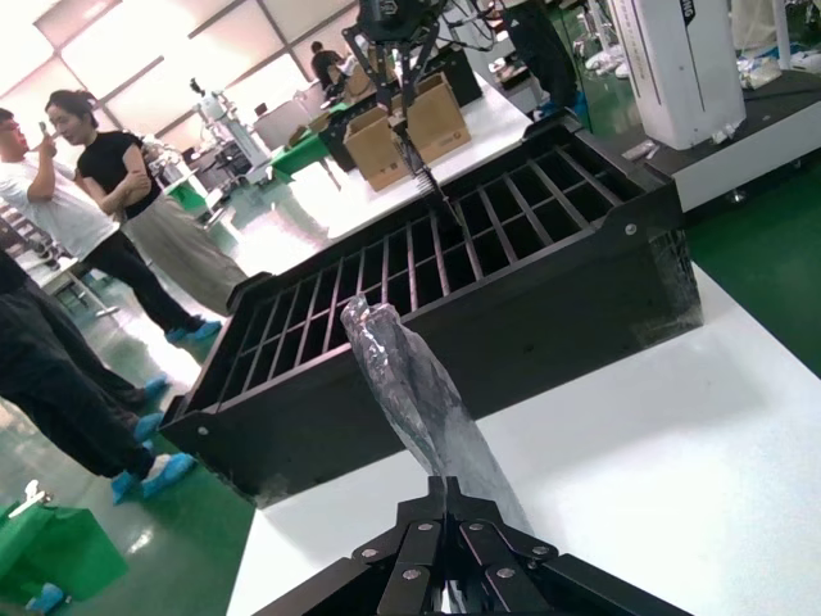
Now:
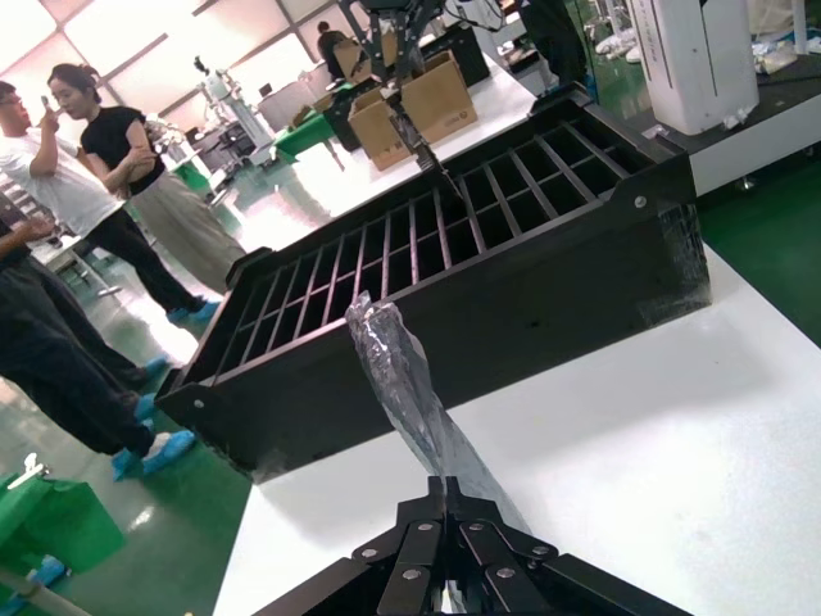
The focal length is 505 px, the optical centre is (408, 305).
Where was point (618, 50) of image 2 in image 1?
[608, 66]
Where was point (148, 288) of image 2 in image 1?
[145, 308]
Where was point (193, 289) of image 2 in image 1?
[190, 308]
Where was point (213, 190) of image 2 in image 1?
[210, 209]
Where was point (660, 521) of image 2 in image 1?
[659, 542]
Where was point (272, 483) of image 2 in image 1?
[276, 507]
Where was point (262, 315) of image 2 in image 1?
[263, 340]
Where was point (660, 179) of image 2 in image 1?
[649, 206]
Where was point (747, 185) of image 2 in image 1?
[737, 198]
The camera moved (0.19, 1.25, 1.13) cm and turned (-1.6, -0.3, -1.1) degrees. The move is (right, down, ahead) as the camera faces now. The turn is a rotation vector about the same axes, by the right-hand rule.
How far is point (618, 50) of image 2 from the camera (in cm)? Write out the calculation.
Same point in image 1: (608, 66)
Lens distortion: small
Without the rotation = (608, 66) rotated by (1.6, 0.3, 1.1) degrees = (619, 52)
Shift in y = 52 - 50 = 2 px, too small to triangulate
Depth ~ 324.6 cm
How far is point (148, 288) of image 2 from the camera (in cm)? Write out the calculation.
Same point in image 1: (145, 308)
Lens distortion: small
Without the rotation = (145, 308) rotated by (1.6, 0.3, 1.1) degrees = (148, 289)
Shift in y = 289 - 288 = 1 px, too small to triangulate
Depth ~ 326.7 cm
